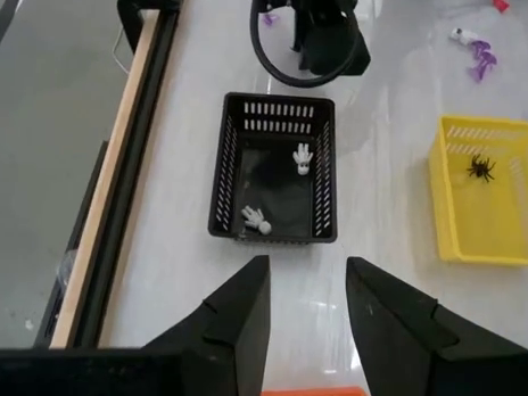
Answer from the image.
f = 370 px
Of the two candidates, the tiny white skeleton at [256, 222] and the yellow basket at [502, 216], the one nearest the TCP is the tiny white skeleton.
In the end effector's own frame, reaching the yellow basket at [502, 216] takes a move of 229mm to the right, 86mm down and 268mm forward.
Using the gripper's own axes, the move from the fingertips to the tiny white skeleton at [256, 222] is 31mm to the left, 84mm down and 248mm forward.
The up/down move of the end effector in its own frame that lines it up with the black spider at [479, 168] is 43mm down.
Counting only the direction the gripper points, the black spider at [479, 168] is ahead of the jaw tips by 305mm.
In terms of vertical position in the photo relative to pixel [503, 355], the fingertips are further up.
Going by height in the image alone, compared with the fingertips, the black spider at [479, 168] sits higher.
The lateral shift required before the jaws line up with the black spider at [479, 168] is 216mm to the right.
